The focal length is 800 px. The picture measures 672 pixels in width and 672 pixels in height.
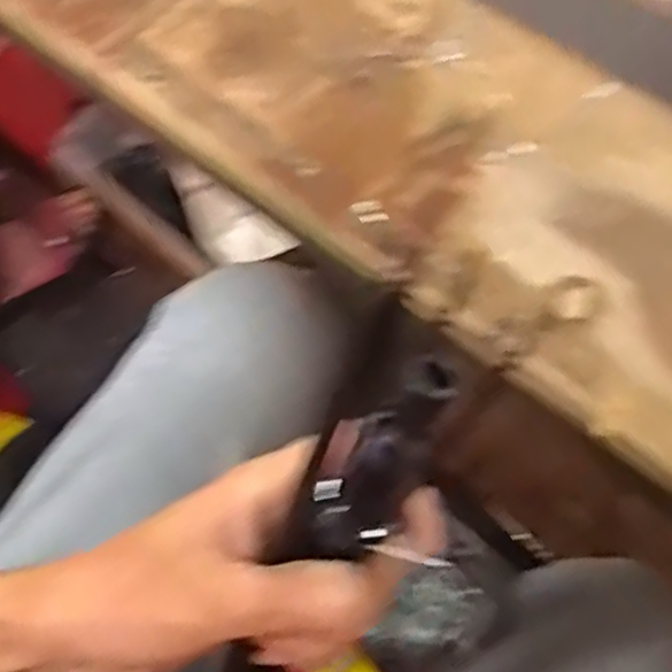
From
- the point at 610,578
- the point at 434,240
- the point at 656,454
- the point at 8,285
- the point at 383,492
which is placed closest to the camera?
the point at 383,492

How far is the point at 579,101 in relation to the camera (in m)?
0.40

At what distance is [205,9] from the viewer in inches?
17.84

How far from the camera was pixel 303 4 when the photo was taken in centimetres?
44.8

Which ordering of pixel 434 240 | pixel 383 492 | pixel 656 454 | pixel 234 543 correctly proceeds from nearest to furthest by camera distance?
pixel 383 492, pixel 234 543, pixel 656 454, pixel 434 240

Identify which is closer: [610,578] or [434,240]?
[434,240]

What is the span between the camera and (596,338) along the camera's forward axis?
35.4 centimetres

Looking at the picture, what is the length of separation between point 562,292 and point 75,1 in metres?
0.31

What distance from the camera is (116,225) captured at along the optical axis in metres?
1.06

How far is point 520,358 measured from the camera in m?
0.36

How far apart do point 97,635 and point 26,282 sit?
848mm

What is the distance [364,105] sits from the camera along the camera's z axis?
41.7 centimetres

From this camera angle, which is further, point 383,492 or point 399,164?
point 399,164

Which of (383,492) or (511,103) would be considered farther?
(511,103)

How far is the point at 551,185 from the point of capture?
0.38 metres

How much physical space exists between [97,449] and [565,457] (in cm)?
71.6

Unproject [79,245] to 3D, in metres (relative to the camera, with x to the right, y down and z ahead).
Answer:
(-0.321, -0.114, 1.055)

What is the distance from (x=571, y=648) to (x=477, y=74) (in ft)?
1.16

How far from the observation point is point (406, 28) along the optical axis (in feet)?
1.42

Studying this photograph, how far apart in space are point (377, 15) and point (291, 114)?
7.6 centimetres

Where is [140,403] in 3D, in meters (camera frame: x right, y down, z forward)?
(-0.101, 0.036, 0.432)

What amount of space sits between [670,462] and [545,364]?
0.07 meters

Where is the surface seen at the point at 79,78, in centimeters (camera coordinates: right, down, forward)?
(-13.8, -13.9, 45.4)
